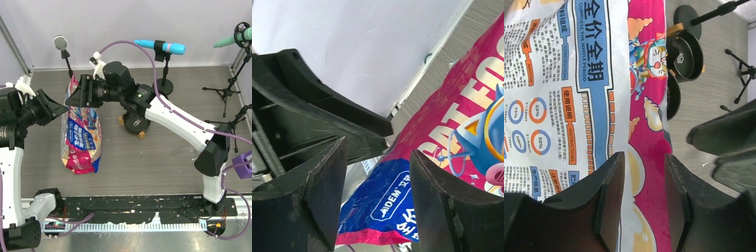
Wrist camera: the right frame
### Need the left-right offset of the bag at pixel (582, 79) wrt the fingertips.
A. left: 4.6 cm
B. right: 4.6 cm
A

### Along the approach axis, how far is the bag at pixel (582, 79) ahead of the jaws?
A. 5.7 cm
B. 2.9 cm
A

